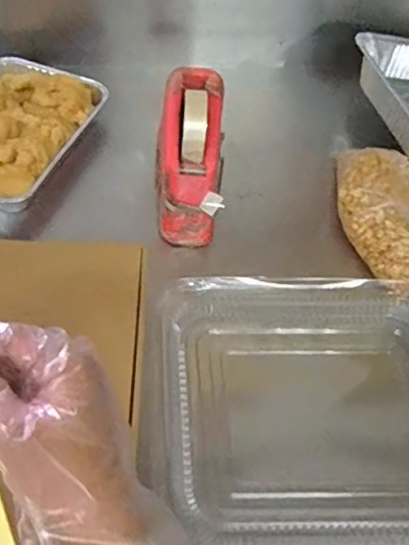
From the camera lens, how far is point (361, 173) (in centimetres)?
63.9

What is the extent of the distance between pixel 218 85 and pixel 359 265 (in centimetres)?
27.8

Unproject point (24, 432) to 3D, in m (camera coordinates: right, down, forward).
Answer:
(-0.083, 0.073, 0.236)

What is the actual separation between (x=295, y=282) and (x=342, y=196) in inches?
5.03

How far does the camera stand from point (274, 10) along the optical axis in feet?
2.53

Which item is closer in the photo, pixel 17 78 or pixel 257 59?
pixel 17 78

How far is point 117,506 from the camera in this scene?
241 mm

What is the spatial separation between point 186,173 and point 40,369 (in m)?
0.33

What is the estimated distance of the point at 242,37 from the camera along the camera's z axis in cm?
79.2

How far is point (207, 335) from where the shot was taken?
542 millimetres

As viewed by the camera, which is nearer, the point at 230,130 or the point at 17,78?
the point at 17,78

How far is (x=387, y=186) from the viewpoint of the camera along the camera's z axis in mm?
625

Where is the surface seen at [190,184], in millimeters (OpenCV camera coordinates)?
(-17, -96, 555)

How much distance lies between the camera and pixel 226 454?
0.49m

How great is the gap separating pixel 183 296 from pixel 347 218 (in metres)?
0.22

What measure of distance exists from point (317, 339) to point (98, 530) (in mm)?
366

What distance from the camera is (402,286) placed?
58.7cm

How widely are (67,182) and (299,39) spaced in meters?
0.43

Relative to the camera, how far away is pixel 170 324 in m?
0.53

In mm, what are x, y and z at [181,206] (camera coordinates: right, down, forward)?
(-28, -74, 571)
